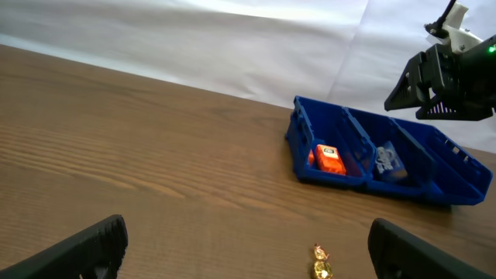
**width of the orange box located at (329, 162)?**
0.042 meters

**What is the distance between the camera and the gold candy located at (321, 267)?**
0.266 meters

